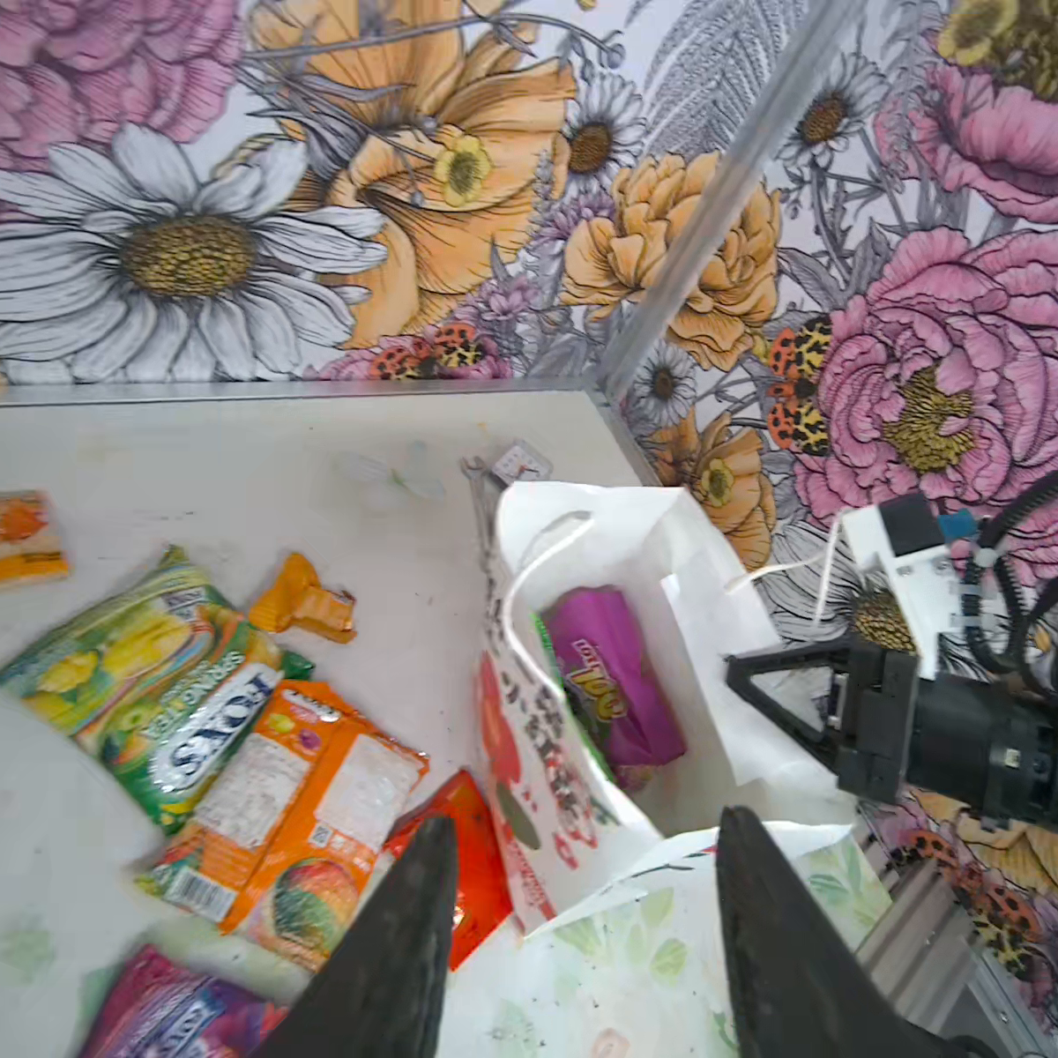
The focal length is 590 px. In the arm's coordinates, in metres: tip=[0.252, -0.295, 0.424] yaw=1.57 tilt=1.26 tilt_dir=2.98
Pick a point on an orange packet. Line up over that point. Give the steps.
Orange packet: pixel (306, 806)
Going straight down, the gripper lands at: (281, 1048)
Offset right in the picture ≈ -0.027 m, after correcting for the viewing angle (in raw pixels, the point is right of the landing spot)
Offset up in the picture ≈ 0.119 m
Picture right, in the arm's axes = (cos(yaw), sin(yaw)) = (cos(1.57), sin(1.57)) = (0.001, 1.000)
Picture up, in the arm's axes = (-sin(yaw), cos(yaw)) = (-1.000, 0.001)
Move = offset right · picture right + offset up · picture up = -0.027 · (0.001, 1.000) + 0.119 · (-1.000, 0.001) = (-0.119, -0.027) m
Target = tip + move = (0.252, -0.295) + (-0.119, -0.027) = (0.133, -0.322) m
Length of the move = √((-0.119)² + (-0.027)²) = 0.122 m
Lined up already (within 0.02 m)? 0.122 ≥ 0.02, so no
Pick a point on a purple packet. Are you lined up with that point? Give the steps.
Purple packet: pixel (614, 678)
Going straight down, the gripper lands at: (281, 1048)
Offset right in the picture ≈ 0.147 m
Offset up in the picture ≈ 0.187 m
Picture right, in the arm's axes = (cos(yaw), sin(yaw)) = (cos(1.57), sin(1.57)) = (0.001, 1.000)
Picture up, in the arm's axes = (-sin(yaw), cos(yaw)) = (-1.000, 0.001)
Move = offset right · picture right + offset up · picture up = 0.147 · (0.001, 1.000) + 0.187 · (-1.000, 0.001) = (-0.187, 0.147) m
Target = tip + move = (0.252, -0.295) + (-0.187, 0.147) = (0.065, -0.148) m
Length of the move = √((-0.187)² + 0.147²) = 0.238 m
Lined up (within 0.02 m)? 0.238 ≥ 0.02, so no
